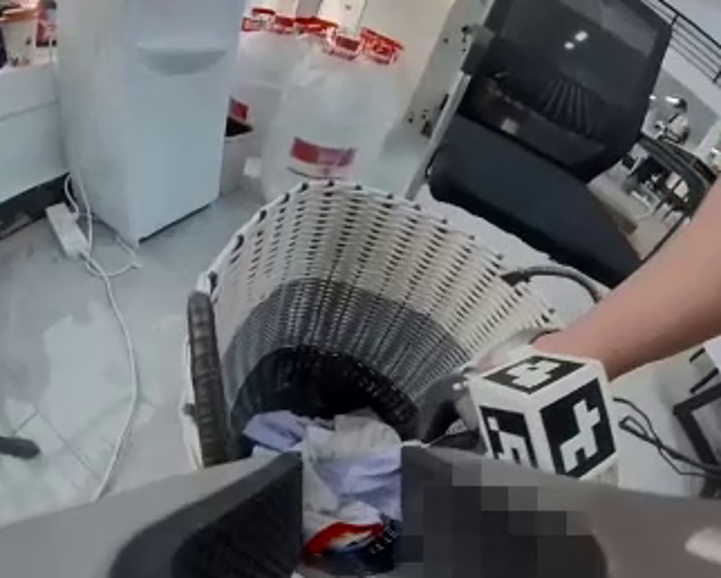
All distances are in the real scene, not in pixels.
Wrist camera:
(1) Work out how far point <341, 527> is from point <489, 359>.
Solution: The distance is about 32.6 centimetres.
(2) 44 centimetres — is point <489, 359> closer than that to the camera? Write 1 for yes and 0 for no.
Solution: 1
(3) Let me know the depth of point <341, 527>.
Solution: 40.0 centimetres or so.
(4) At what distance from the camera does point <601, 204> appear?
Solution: 73.9 centimetres.
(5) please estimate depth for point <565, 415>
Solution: It's 17.1 centimetres away.
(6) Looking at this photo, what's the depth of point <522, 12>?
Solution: Roughly 61.9 centimetres from the viewpoint.
